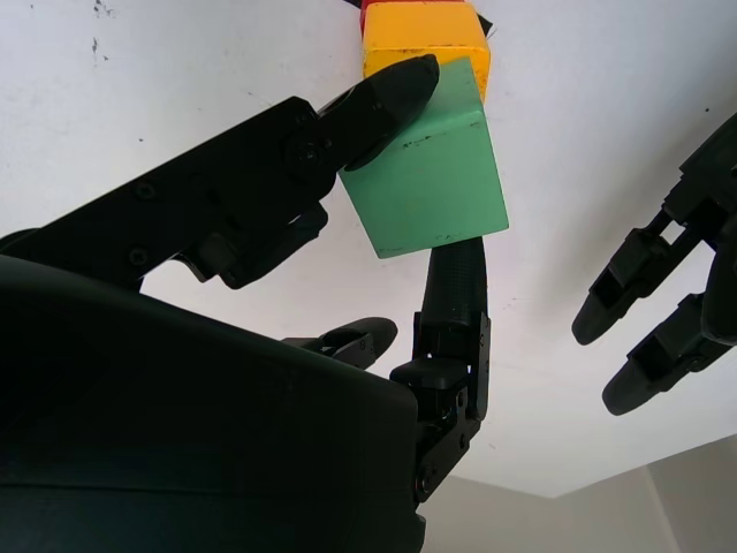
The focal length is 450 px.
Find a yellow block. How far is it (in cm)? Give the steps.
Location: (403, 29)
Edge pixels: (365, 32), (490, 53)
Span in the image = sqrt((490 - 365)**2 + (53 - 32)**2) = 127 px
Actual span ~ 4.8 cm
Depth = focal length * actual span / span in the image = 450 * 4.8 / 127 = 17.0 cm
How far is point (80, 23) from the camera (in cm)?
25.2
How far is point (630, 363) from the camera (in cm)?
26.1
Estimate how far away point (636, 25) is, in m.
0.24
